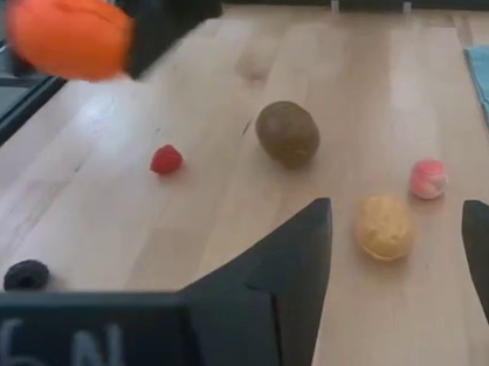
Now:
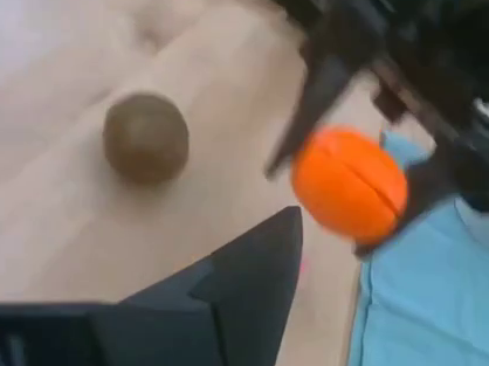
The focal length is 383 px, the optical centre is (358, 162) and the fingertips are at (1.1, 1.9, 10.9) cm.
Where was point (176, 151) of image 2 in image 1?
[308, 129]
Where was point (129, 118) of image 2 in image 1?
[267, 122]
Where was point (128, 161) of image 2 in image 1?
[282, 150]
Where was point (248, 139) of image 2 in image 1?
[358, 105]
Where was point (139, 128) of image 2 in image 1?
[276, 125]
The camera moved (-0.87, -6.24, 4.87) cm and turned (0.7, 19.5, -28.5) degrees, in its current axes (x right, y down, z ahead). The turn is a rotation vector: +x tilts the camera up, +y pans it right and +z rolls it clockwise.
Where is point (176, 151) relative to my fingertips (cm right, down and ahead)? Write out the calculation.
Match in image 1: (308, 129)
Lens distortion: small
With the camera's turn undone = (308, 129) rotated by (-0.7, -19.5, 28.5) degrees = (194, 75)
Disparity in y = 75 - 151 = -76 px
Pixels from centre = 75 - 162 = -87 px
Depth = (focal length * move down - pixels from centre * move ahead) / disparity = (383 * (-6.24) - (-87) * 4.87) / (-76) = (-2389.92 - (-423.69)) / (-76) = -1966.23 / (-76) = 25.9 cm
Right of the camera = (x - centre x) * depth / focal length = (176 - 358) * 25.9 / 383 = -12.3 cm
Down from the camera = (y - centre y) * depth / focal length = (151 - 162) * 25.9 / 383 = -0.7 cm
Offset = (right, down, depth) - fingertips = (-12.3, -0.7, 25.9) - (1.1, 1.9, 10.9) = (-13.4, -2.6, 15.0) cm
Would closing now pinch that exact spot? no
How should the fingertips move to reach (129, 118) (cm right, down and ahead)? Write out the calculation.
Match in image 1: (267, 122)
Lens distortion: small
With the camera's turn undone = (267, 122) rotated by (-0.7, -19.5, 28.5) degrees = (153, 42)
Disparity in y = 42 - 118 = -76 px
Pixels from centre = 42 - 162 = -120 px
Depth = (focal length * move down - pixels from centre * move ahead) / disparity = (383 * (-6.24) - (-120) * 4.87) / (-76) = (-2389.92 - (-584.4)) / (-76) = -1805.52 / (-76) = 23.8 cm
Right of the camera ≈ -14.4 cm
Down from the camera ≈ -2.8 cm
Offset = (right, down, depth) - fingertips = (-14.4, -2.8, 23.8) - (1.1, 1.9, 10.9) = (-15.5, -4.7, 12.9) cm
Would closing now pinch that exact spot? no
